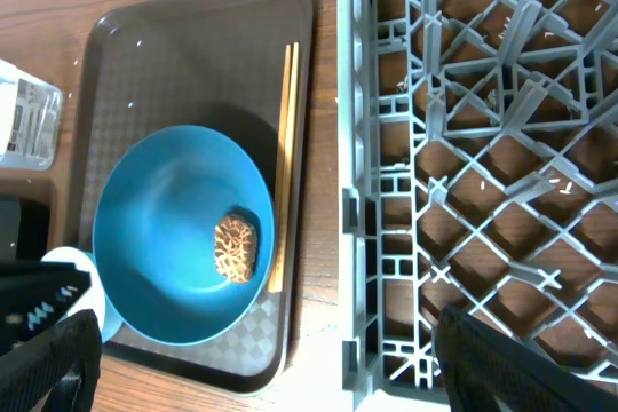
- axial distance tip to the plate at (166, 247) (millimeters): 272
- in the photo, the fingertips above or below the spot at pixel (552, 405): above
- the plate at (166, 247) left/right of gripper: left
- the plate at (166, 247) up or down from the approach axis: down
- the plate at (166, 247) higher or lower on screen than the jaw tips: higher
